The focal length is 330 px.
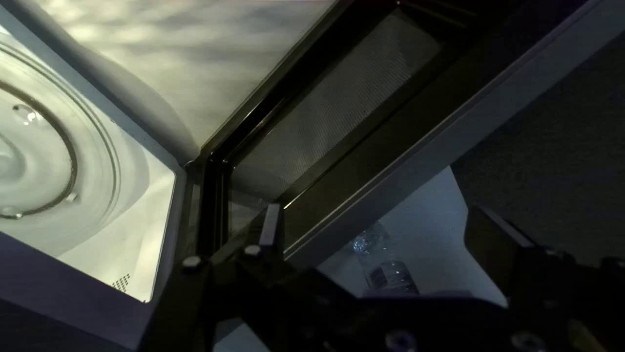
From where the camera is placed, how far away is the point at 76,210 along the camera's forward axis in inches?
15.54

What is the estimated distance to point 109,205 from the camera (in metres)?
0.39

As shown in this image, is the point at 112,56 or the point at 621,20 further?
the point at 112,56

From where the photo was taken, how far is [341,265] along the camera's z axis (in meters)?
0.57

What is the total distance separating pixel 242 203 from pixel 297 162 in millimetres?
74

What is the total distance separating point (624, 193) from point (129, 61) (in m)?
2.76

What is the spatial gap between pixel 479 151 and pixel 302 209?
1862mm

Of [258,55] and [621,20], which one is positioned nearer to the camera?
[621,20]

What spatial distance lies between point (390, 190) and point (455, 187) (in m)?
0.44

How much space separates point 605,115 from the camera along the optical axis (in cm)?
178.4

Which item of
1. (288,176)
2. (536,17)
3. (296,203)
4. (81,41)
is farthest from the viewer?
(81,41)

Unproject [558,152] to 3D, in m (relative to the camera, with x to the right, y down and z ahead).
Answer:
(1.424, -0.132, 1.895)

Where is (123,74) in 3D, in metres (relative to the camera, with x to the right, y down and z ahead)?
(-0.199, -0.109, 0.362)

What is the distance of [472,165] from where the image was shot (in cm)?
185.7

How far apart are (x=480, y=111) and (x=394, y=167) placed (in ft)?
0.16

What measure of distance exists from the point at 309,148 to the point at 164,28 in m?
0.20

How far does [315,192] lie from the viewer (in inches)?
8.00

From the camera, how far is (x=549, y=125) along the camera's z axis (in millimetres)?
1764

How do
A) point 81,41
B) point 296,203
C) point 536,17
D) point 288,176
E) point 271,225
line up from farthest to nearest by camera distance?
point 81,41 > point 288,176 > point 296,203 > point 536,17 > point 271,225

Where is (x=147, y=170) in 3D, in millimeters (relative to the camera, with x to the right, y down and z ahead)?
(-185, -5, 386)

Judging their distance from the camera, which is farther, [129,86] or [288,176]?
[129,86]

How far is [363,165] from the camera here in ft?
0.61

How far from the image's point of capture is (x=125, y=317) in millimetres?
221
